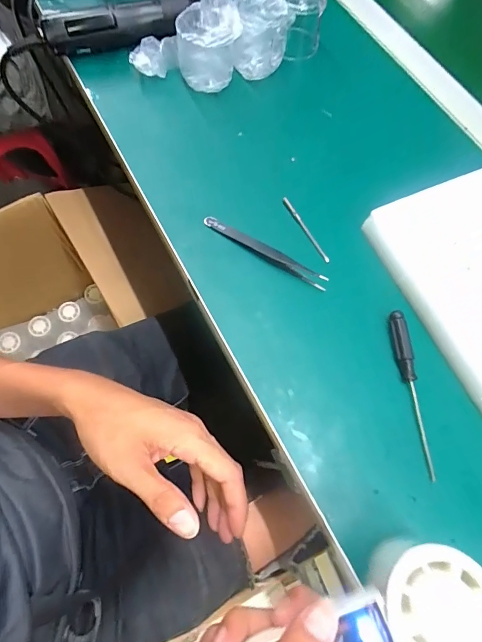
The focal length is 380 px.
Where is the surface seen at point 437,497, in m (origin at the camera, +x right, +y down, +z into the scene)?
(0.146, 0.131, 0.282)

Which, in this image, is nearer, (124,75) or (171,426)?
(171,426)

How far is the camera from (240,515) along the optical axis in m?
0.289

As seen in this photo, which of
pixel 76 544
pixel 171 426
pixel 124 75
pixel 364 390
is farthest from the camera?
pixel 124 75

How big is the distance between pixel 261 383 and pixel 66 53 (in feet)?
1.446

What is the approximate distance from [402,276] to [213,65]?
0.294 m

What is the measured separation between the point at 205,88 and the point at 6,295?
0.858 metres

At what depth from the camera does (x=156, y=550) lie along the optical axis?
1.322 ft

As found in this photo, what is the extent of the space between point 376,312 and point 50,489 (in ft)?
1.146

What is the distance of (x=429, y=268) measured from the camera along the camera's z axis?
1.115ft

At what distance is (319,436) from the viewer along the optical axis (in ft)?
0.972

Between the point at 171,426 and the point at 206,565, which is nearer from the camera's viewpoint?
the point at 171,426

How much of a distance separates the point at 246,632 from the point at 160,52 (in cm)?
52.7

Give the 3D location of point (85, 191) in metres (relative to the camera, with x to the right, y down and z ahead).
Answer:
(-0.330, -0.275, 0.809)

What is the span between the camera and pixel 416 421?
0.302 m

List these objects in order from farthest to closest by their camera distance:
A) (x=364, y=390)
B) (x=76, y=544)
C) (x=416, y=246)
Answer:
(x=76, y=544)
(x=416, y=246)
(x=364, y=390)

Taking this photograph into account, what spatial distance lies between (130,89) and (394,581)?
52.5 centimetres

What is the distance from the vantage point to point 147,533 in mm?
411

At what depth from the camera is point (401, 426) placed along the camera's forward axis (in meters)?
0.301

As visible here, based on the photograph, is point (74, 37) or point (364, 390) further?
point (74, 37)

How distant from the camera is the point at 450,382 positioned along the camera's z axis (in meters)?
0.311

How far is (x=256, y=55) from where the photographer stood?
0.403 m

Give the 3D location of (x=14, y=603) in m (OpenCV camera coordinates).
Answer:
(-0.180, 0.225, 0.303)
